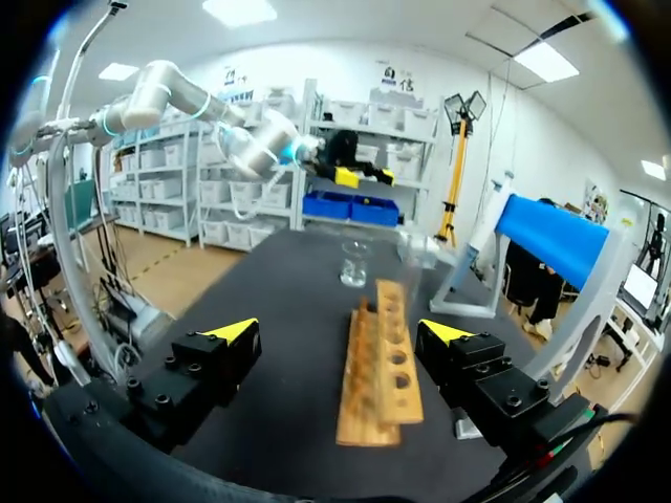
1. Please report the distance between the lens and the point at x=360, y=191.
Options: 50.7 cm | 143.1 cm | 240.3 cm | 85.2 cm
240.3 cm
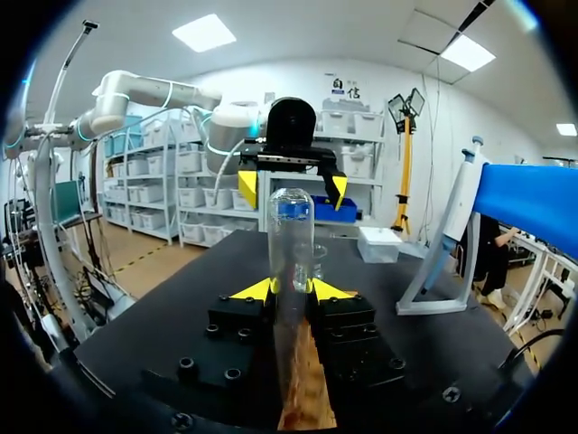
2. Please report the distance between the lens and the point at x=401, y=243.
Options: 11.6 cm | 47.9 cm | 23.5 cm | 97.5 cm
47.9 cm
